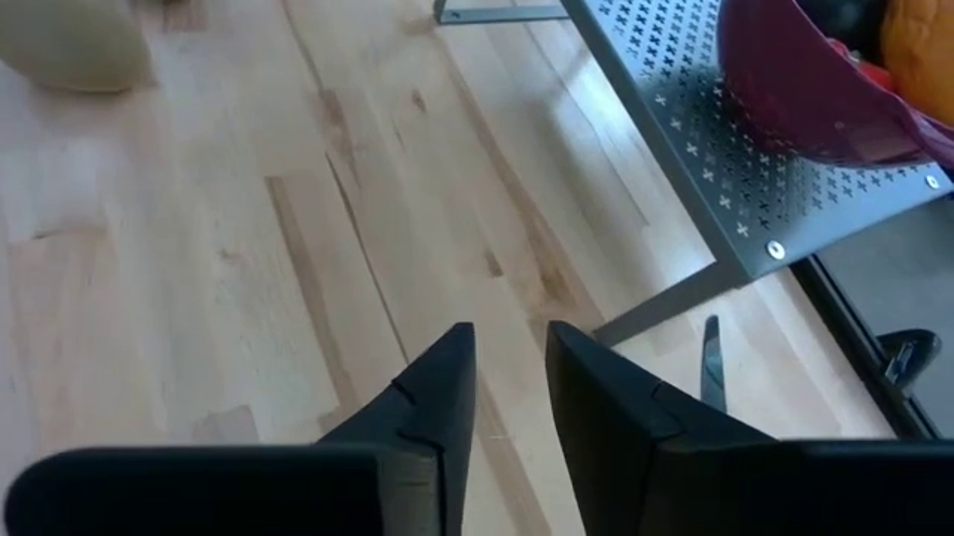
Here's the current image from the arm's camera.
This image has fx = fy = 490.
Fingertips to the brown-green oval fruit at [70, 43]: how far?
31.8 centimeters

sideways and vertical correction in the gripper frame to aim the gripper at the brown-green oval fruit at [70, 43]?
left by 23.6 centimeters; up by 7.6 centimeters

